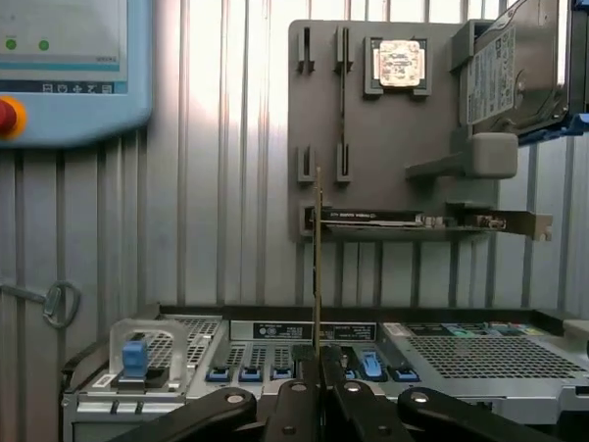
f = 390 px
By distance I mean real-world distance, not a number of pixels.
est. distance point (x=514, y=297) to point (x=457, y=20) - 29 cm
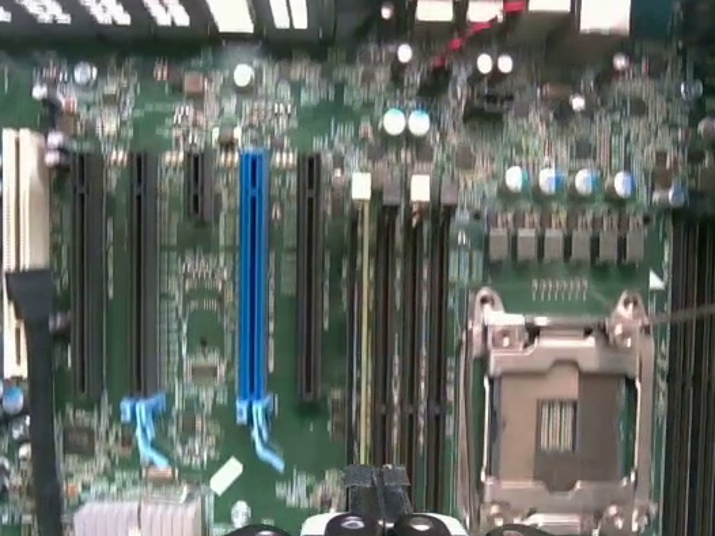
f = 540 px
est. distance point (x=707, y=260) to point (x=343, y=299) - 14 cm
